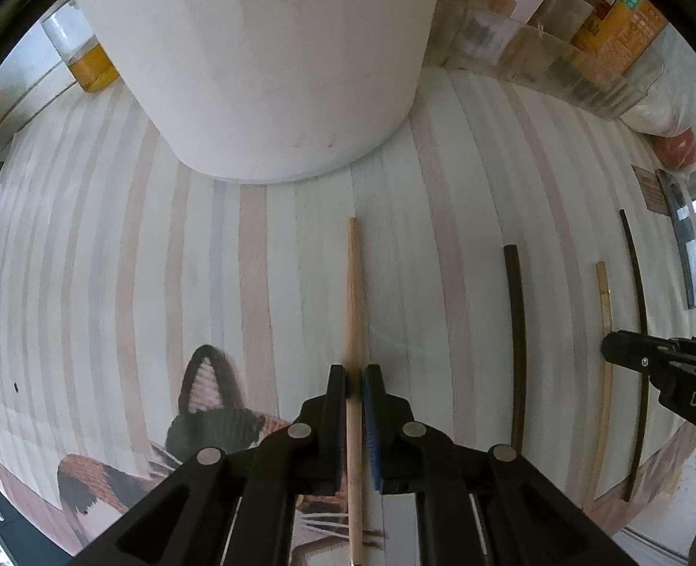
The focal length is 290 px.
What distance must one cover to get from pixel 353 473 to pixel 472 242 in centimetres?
11.8

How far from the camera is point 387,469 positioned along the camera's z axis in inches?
2.50

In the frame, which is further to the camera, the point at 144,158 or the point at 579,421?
the point at 144,158

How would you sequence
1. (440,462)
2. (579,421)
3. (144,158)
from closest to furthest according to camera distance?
(440,462)
(579,421)
(144,158)

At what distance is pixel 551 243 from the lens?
0.13 meters

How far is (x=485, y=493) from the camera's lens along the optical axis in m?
0.05

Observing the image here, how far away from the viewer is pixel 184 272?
12.4 cm

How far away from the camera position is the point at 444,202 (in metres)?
0.13

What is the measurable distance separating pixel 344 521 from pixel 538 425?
0.355 feet

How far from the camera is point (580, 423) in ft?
0.37

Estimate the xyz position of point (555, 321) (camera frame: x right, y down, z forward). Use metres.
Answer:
(0.108, 0.018, 0.122)

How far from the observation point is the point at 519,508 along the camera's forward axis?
4.1 centimetres

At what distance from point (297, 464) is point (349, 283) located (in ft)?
0.25

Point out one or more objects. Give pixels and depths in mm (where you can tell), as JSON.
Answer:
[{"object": "large white container", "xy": [277, 68], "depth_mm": 64}, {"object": "thin dark chopstick", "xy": [637, 277]}, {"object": "light-brown wooden chopstick", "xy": [353, 283], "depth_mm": 122}, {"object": "thick dark chopstick", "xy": [517, 345], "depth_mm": 120}, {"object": "striped mat", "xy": [110, 259], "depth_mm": 124}, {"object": "pale chopstick", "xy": [603, 302]}]

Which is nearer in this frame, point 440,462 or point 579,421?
point 440,462

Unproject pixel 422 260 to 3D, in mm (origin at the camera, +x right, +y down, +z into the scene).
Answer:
(33, -10, 126)

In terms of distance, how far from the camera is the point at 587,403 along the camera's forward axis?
0.12m

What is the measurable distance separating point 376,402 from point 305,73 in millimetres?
104
